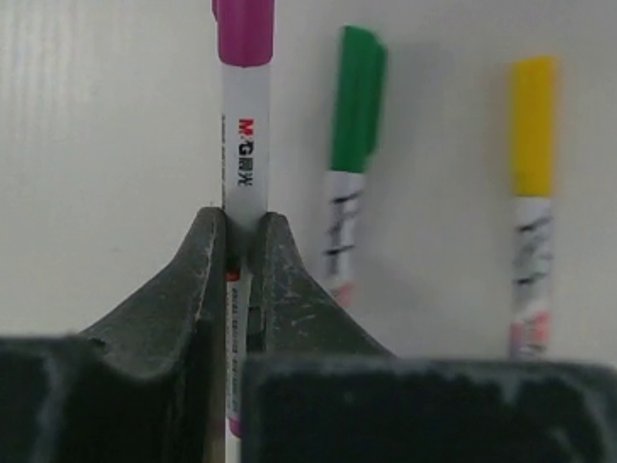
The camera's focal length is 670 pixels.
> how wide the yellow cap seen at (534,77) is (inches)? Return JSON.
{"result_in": 0.5}
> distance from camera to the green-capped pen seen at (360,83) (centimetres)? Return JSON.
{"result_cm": 19.0}
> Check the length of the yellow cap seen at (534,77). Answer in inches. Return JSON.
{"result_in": 1.5}
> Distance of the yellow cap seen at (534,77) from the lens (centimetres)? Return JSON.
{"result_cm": 18.8}
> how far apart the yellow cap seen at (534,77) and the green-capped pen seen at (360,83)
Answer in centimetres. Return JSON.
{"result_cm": 5.0}
